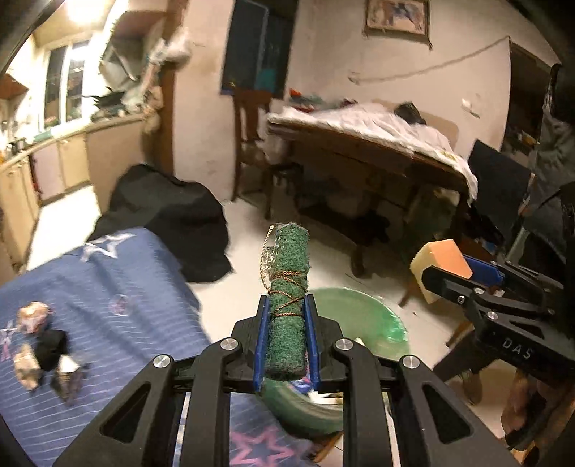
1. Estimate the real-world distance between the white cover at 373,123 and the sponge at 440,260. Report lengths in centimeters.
104.7cm
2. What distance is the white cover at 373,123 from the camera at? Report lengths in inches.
37.5in
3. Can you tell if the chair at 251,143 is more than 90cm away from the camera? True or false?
true
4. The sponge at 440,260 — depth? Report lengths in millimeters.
133mm
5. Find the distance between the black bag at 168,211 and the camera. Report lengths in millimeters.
1011mm
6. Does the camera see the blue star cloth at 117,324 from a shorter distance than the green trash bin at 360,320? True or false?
true
